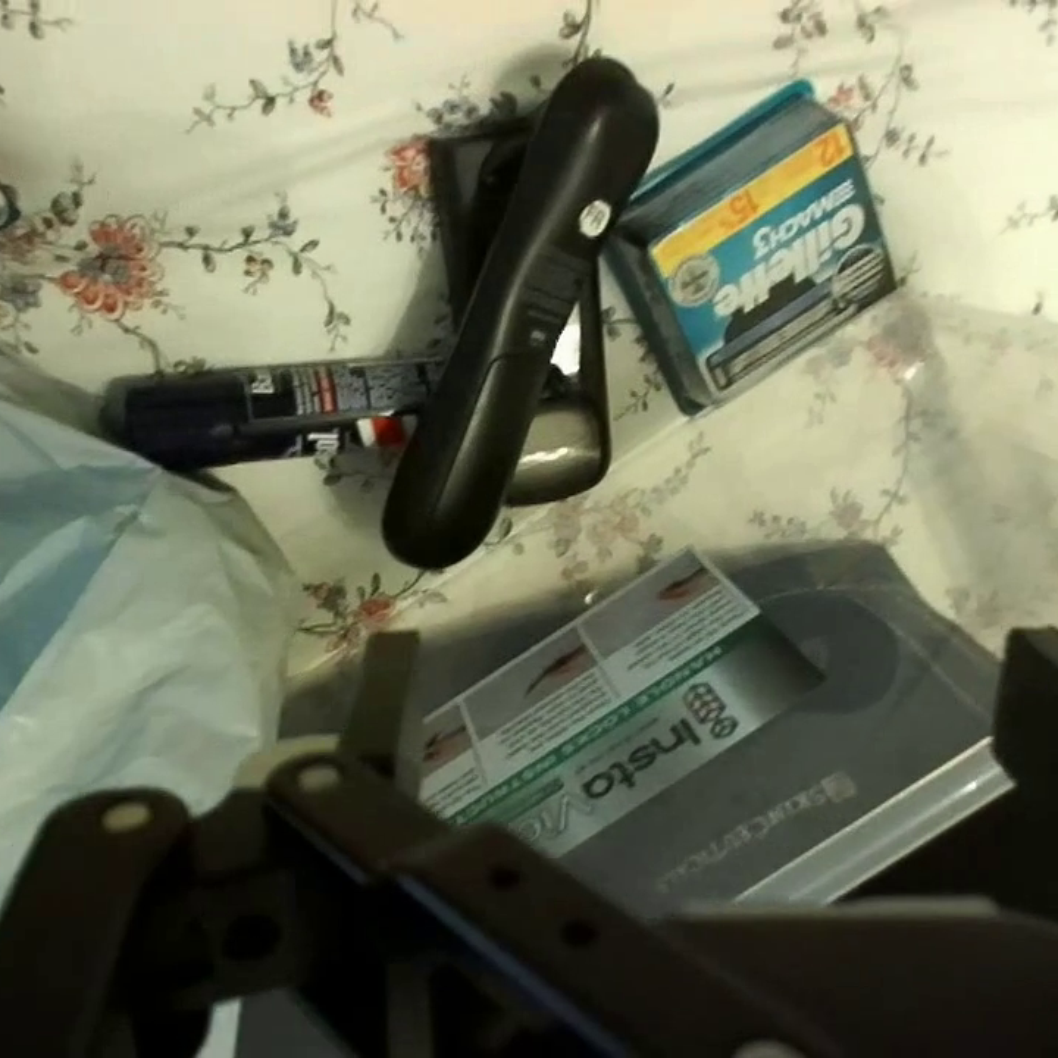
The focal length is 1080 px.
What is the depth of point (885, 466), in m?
0.526
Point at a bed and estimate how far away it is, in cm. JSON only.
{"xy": [197, 190], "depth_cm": 38.3}
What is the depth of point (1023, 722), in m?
0.152
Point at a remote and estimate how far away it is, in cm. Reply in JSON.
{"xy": [522, 318], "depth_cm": 39.0}
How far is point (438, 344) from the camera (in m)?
0.439
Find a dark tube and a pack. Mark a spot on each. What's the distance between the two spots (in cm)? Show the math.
Dark tube: pixel (227, 416), depth ~ 40.2 cm
Pack: pixel (763, 256), depth ~ 41.3 cm
Difference across the image ~ 21.2 cm
Depth difference = 41.3 - 40.2 = 1.1 cm
Total distance = sqrt(difference across the image**2 + depth difference**2) = sqrt(21.2**2 + 1.1**2) = 21.2 cm
